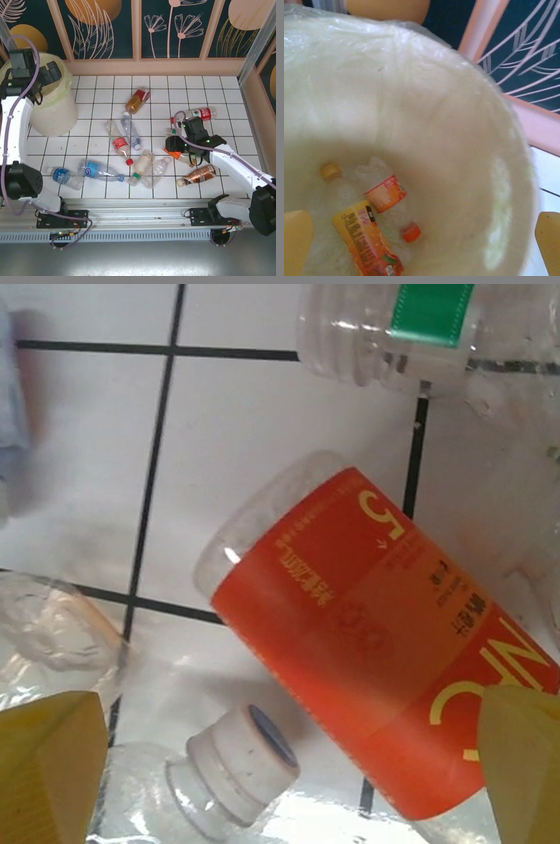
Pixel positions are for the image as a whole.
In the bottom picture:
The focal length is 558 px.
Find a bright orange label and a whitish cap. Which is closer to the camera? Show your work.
Bright orange label: at (391, 639), depth: about 13.0 cm
Whitish cap: at (237, 767), depth: about 16.7 cm
Compare the depths: 13.0 < 16.7
Answer: bright orange label
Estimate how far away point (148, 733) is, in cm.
21.1
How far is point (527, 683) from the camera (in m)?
0.130
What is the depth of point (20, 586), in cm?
19.9
